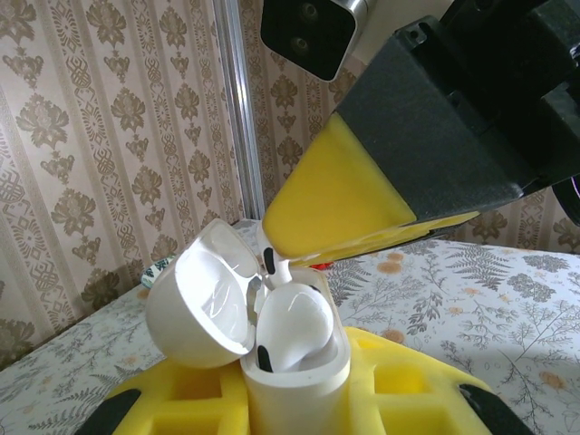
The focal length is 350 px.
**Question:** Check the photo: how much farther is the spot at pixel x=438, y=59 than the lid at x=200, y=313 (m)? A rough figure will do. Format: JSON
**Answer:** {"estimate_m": 0.05}

